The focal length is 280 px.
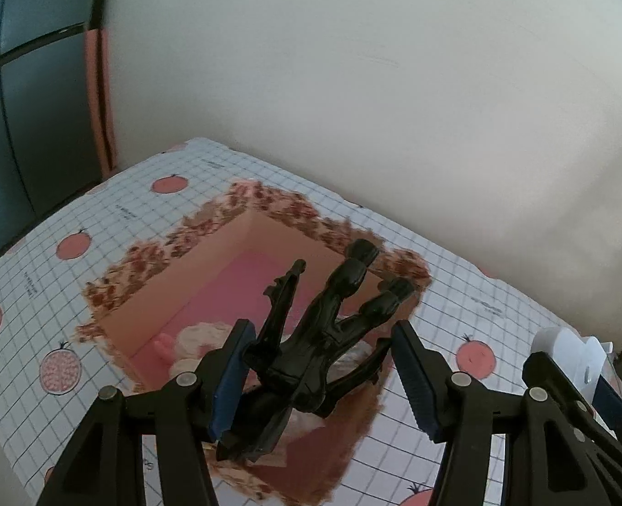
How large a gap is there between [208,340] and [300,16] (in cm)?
57.3

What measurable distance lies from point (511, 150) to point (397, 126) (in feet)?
0.69

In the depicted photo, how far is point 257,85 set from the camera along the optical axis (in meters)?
0.55

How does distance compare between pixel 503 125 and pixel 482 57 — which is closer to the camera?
pixel 482 57

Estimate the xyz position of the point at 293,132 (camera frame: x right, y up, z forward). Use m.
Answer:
(-0.040, 0.261, 0.572)

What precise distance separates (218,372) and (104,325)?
0.670 feet

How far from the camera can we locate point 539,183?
0.36 meters

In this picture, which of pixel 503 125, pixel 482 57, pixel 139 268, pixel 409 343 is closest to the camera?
pixel 409 343

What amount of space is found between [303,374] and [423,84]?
47.8cm

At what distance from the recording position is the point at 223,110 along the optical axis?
2.083 ft

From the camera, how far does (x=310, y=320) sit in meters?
0.11

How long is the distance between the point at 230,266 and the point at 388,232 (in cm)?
26.8

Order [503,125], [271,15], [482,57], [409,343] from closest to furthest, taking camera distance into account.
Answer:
1. [409,343]
2. [482,57]
3. [503,125]
4. [271,15]

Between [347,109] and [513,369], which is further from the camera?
[347,109]

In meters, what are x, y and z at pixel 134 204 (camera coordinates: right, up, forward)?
(-0.313, 0.085, 0.424)

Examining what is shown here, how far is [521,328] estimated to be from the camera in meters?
0.36

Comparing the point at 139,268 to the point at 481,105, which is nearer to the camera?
the point at 139,268

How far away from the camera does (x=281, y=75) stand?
1.658 ft

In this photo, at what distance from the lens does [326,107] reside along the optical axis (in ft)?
1.65

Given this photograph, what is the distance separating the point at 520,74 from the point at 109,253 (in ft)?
2.27

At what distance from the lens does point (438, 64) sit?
0.35 metres

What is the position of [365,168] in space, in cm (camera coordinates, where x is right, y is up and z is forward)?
(10.6, 16.7, 53.3)

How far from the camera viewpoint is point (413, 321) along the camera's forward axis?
0.35 meters
